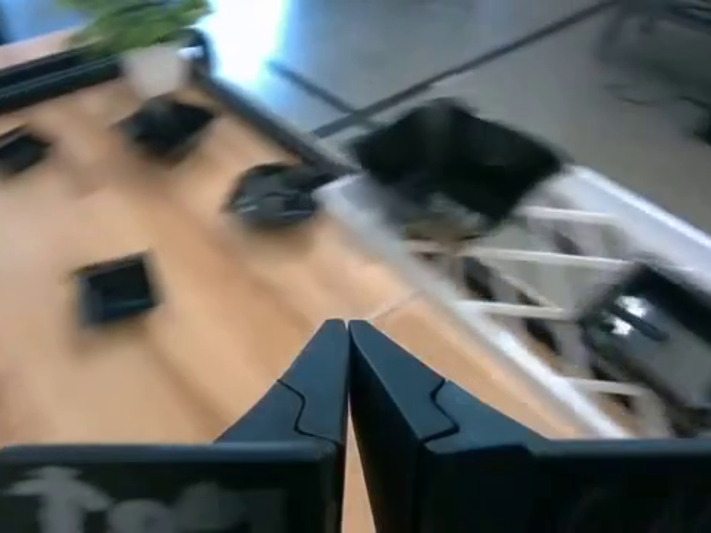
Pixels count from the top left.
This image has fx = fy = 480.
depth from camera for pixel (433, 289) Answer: ~23.4 centimetres
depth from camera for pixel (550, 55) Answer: ~272.5 centimetres
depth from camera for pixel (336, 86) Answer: ~232.7 centimetres
